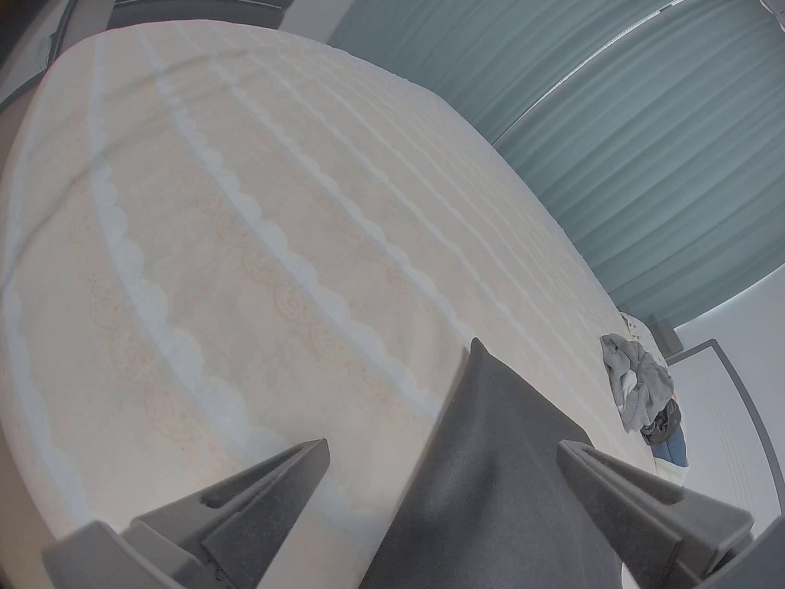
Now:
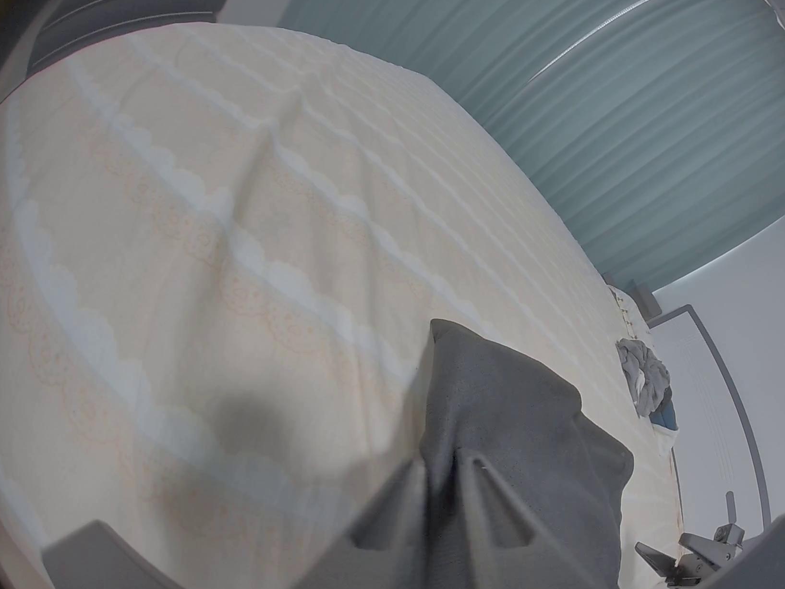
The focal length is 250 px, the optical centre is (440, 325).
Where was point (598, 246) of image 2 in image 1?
[613, 272]
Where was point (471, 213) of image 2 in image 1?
[360, 117]
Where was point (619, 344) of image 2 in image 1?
[605, 338]
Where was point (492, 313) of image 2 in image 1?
[305, 140]
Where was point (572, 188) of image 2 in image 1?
[583, 207]
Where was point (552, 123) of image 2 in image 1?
[562, 142]
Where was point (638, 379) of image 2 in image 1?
[626, 378]
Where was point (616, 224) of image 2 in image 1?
[631, 248]
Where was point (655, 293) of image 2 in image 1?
[677, 329]
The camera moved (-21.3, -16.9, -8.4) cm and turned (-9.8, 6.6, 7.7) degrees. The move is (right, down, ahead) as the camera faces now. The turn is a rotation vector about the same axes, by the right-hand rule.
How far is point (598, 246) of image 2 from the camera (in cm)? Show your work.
Same point in image 1: (613, 272)
Lens distortion: too large to triangulate
Depth ≈ 148.2 cm
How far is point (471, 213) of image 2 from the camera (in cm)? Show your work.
Same point in image 1: (360, 117)
Lens distortion: too large to triangulate
Depth ≈ 28.7 cm
